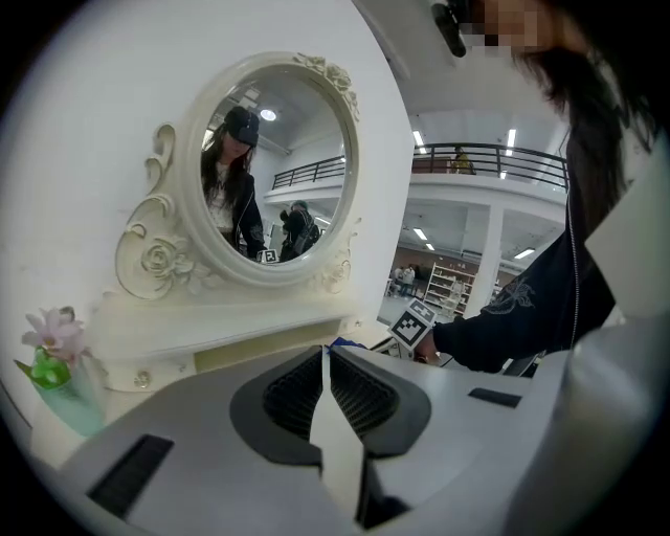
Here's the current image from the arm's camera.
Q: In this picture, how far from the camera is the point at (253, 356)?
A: About 0.302 m.
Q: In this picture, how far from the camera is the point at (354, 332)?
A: About 0.539 m.
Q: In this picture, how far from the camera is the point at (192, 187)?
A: About 0.202 m.
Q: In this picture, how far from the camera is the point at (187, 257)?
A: About 0.232 m.
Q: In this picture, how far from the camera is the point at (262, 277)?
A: About 0.359 m.
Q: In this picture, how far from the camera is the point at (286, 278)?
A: About 0.412 m.
